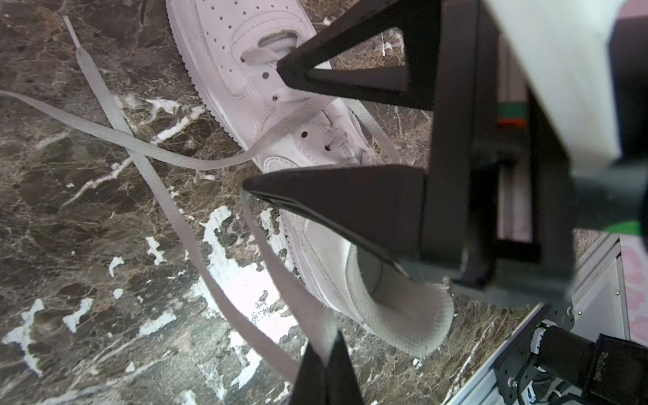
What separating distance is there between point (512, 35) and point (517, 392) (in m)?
0.544

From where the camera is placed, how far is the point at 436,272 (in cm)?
7.2

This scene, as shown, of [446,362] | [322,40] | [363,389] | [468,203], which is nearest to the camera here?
[468,203]

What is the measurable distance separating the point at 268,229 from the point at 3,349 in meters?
0.173

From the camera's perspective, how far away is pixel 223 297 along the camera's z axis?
0.235 meters

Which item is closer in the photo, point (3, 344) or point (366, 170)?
point (366, 170)

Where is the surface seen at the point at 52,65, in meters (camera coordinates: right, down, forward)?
(-0.166, -0.079, 0.175)

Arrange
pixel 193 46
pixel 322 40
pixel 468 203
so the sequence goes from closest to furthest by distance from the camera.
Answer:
1. pixel 468 203
2. pixel 322 40
3. pixel 193 46

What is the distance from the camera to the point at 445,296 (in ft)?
0.643

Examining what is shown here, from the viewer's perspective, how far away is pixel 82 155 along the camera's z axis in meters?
0.187

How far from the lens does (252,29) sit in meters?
0.161

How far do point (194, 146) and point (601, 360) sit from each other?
1.686 feet

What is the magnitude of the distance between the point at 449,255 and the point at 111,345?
239mm

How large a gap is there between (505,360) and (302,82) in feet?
1.541

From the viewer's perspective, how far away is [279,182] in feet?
0.346

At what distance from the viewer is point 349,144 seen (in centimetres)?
16.4

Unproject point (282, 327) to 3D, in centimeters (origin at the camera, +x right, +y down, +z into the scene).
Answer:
(-3.6, 10.2, 26.8)

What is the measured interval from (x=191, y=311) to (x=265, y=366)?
8.2 centimetres

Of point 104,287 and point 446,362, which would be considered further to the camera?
point 446,362

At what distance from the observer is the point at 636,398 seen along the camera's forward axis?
330mm

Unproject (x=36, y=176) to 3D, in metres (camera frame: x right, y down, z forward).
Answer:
(-0.176, -0.016, 0.178)

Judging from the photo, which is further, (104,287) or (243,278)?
(243,278)

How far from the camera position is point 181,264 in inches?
8.78
